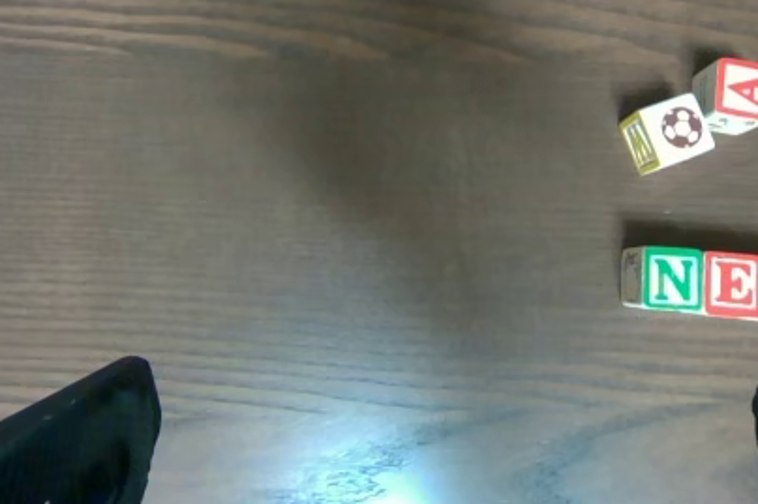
can u tell if the red-faced cube near (736,83) is left or right of gripper
Right.
Along the line the hand is pointing, how far ahead of the fingertips does the red-faced cube near (736,83) lie? Roughly is fine.
Around 23 cm.
